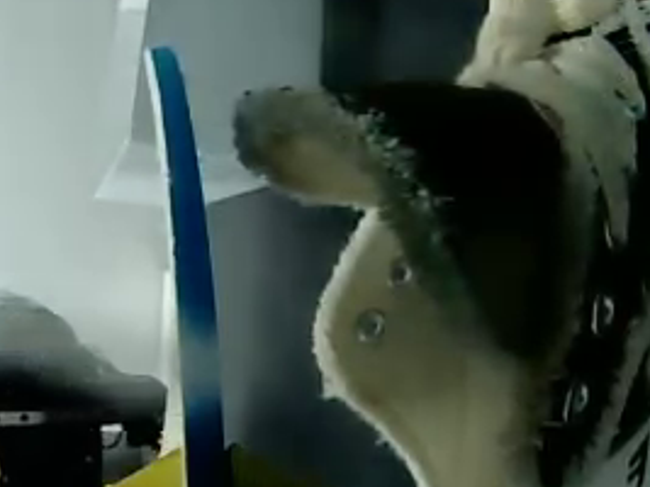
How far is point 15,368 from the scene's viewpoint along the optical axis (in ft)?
0.740

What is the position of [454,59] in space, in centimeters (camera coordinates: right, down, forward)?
(7.2, -9.7, 25.8)

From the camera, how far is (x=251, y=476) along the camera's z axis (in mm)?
97

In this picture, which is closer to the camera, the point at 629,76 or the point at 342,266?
the point at 629,76

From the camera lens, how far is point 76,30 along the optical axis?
4.509ft

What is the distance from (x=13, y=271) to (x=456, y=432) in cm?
148.5

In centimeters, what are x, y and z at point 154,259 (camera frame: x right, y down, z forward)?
(-51.5, 4.6, 150.2)

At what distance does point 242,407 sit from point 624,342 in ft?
1.405

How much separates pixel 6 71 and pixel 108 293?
76.6 centimetres

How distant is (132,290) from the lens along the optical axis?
1.471m

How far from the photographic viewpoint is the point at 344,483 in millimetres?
307

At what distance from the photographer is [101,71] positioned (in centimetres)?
141.6

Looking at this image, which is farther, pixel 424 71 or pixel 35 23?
pixel 35 23

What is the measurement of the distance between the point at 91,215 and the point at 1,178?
30.1cm

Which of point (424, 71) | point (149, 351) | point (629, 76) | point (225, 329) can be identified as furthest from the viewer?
point (149, 351)

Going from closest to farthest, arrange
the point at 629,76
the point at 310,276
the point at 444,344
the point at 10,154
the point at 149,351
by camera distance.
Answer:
the point at 629,76, the point at 444,344, the point at 310,276, the point at 10,154, the point at 149,351

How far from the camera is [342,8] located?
36.8cm

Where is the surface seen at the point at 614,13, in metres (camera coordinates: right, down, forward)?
(0.078, -0.058, 0.108)

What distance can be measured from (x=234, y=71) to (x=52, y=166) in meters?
1.235

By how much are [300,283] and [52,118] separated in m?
1.302

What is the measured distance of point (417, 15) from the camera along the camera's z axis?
0.285 metres

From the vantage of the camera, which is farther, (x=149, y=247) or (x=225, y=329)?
(x=149, y=247)

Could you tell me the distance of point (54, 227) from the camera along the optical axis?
53.56 inches
